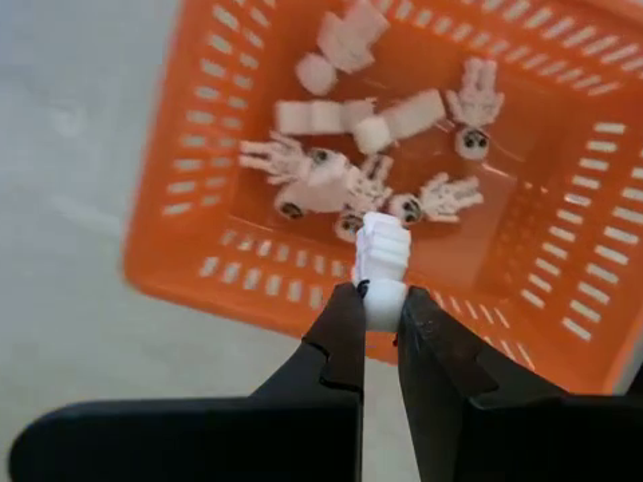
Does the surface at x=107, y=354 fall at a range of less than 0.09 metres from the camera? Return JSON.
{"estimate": false}
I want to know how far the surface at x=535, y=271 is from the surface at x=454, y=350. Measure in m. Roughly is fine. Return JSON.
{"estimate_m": 0.12}
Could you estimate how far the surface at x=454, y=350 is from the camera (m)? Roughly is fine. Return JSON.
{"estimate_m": 0.07}
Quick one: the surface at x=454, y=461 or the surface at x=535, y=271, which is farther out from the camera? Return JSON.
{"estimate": "surface at x=535, y=271"}
